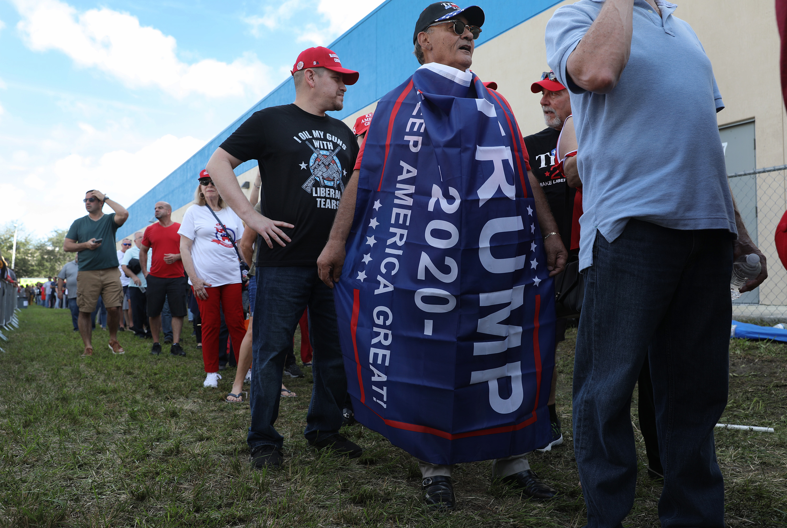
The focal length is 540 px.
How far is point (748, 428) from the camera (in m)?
3.229
